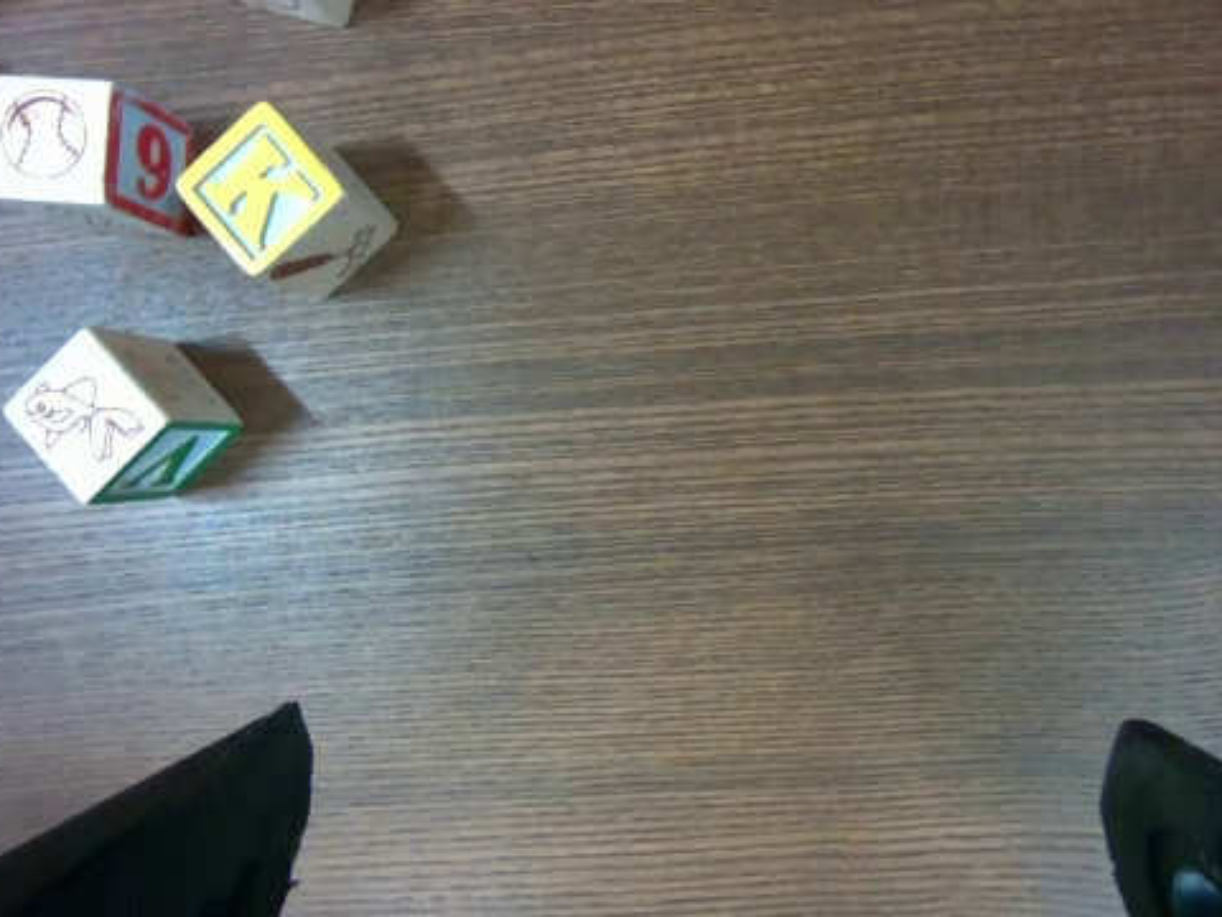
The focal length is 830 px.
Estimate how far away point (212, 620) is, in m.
0.219
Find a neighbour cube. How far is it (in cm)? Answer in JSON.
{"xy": [85, 149], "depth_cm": 19.0}
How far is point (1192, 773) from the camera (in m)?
0.079
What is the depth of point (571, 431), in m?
0.214
